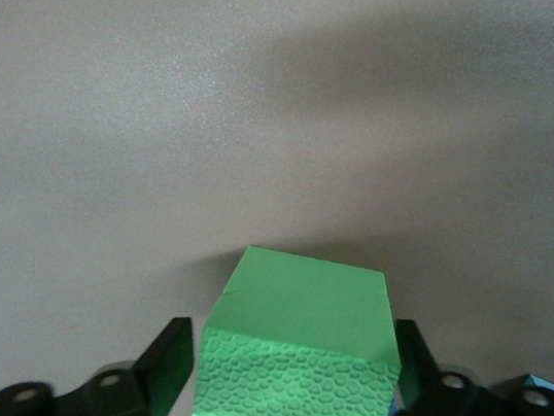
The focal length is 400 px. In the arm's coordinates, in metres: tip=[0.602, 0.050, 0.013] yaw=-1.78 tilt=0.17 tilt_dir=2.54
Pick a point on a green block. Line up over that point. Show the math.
Green block: at (300, 358)
Going straight down, the gripper lands at: (293, 349)
Offset right in the picture ~ 0.009 m
Offset up in the picture ~ 0.026 m (measured parallel to the ground, though from here the point appears below the landing spot)
Picture right, in the arm's axes = (cos(yaw), sin(yaw)) = (cos(-1.78), sin(-1.78)) = (-0.208, -0.978)
Picture up, in the arm's axes = (-sin(yaw), cos(yaw)) = (0.978, -0.208)
Move = offset right * picture right + offset up * picture up = 0.009 * (-0.208, -0.978) + 0.026 * (0.978, -0.208) = (0.024, -0.014) m
New position = tip + move = (0.602, 0.050) + (0.024, -0.014) = (0.626, 0.036) m
Distance to move = sqrt(0.024**2 + (-0.014)**2) = 0.028 m
Lined up before the move (within 0.02 m)? 0.028 >= 0.02, so no
